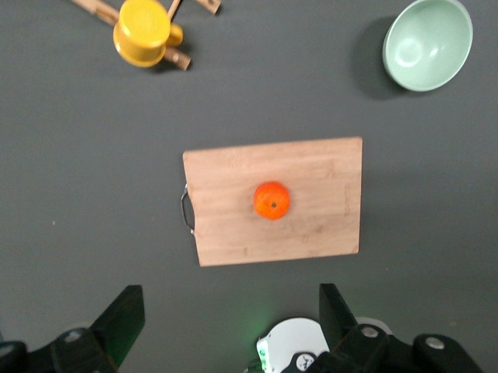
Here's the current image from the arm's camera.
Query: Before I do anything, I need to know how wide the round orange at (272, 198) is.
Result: about 2.5 inches
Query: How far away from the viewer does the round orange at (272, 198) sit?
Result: about 20.5 inches
